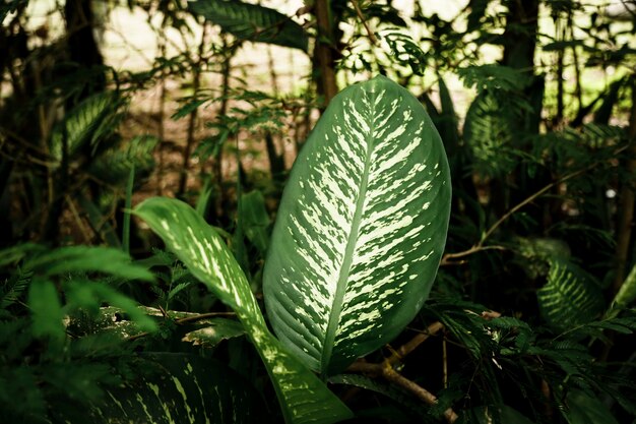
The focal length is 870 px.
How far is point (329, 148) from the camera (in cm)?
76.0
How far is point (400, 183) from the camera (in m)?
0.755
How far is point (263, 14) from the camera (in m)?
1.010
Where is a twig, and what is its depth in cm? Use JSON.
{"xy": [508, 216], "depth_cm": 105.8}
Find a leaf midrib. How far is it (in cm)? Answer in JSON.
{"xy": [346, 256], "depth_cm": 75.5}
